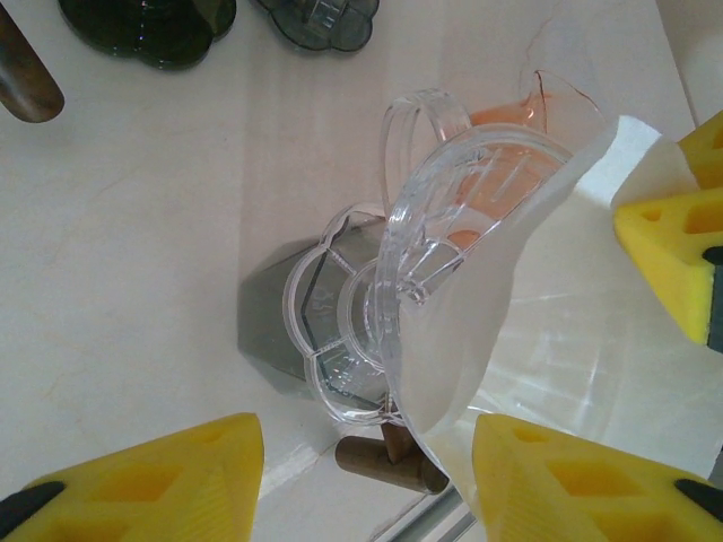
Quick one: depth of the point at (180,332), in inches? Somewhere near 9.3 in.
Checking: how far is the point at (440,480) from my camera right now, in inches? Around 7.7 in.
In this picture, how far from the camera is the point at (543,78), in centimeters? Roughly 41.2 cm from the viewpoint.
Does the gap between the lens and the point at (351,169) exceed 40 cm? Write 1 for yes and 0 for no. 0
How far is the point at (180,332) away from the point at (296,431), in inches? Looks like 3.5 in.
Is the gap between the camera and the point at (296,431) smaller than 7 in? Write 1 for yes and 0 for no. 0
